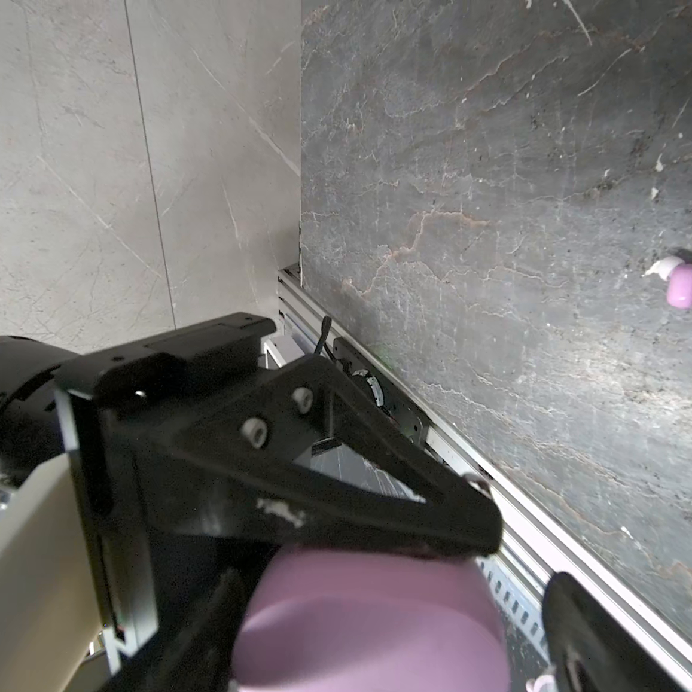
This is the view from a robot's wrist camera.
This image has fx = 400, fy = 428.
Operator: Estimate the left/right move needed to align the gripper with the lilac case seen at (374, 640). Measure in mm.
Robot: left 3 millimetres
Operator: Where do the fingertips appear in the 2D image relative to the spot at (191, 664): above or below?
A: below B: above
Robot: B: above
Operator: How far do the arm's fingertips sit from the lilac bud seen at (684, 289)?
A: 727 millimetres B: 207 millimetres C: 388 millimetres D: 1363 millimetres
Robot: B: 207 millimetres
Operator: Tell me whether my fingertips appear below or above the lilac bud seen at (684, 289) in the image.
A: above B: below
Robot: B: below
